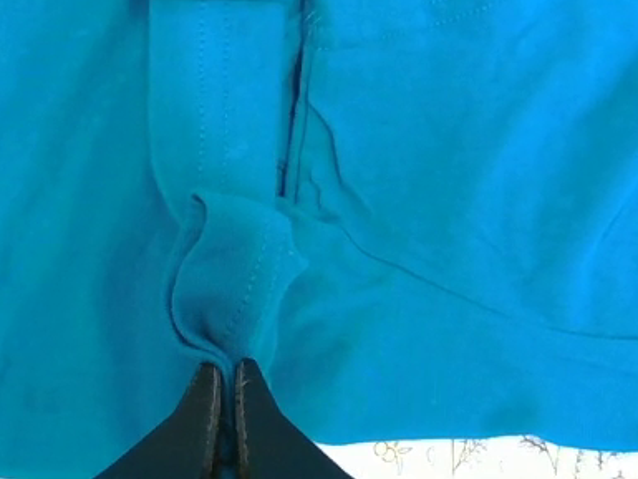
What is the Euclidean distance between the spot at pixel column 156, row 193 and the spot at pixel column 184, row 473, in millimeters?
approx 129 mm

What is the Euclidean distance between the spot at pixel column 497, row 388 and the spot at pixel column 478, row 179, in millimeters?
approx 70 mm

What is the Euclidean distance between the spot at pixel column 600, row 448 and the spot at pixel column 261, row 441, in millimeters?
approx 181 mm

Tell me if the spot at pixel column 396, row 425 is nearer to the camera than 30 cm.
yep

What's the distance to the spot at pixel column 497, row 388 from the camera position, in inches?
It's about 8.8 in away.

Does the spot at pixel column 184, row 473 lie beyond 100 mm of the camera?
nope

